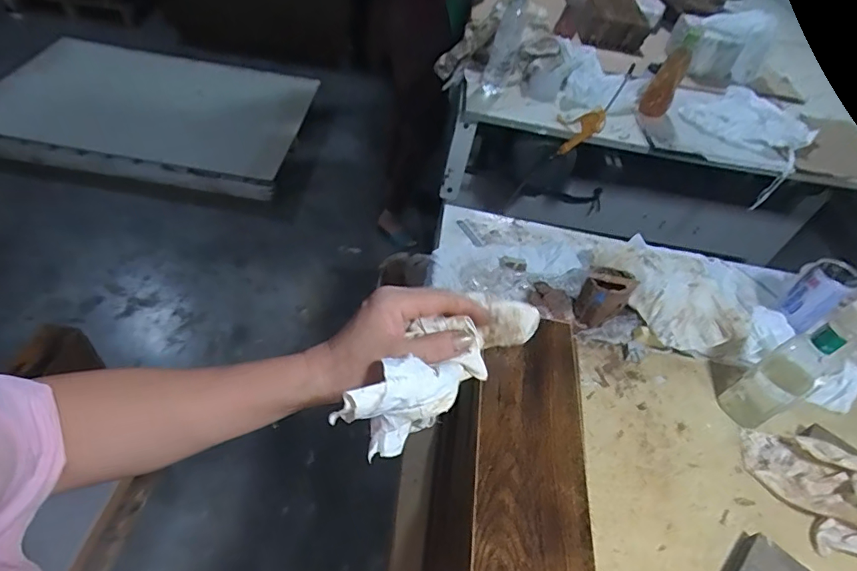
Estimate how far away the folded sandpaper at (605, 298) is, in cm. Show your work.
Endpoints: (618, 270), (587, 328)
Actual size ≈ 10.2 cm
Size in pixels = √((618 − 587)² + (328 − 270)²) = 66 px
Focal length ≈ 490 px
Distance = focal length × actual size ÷ size in pixels = 490 × 10.2 ÷ 66 = 75.7 cm
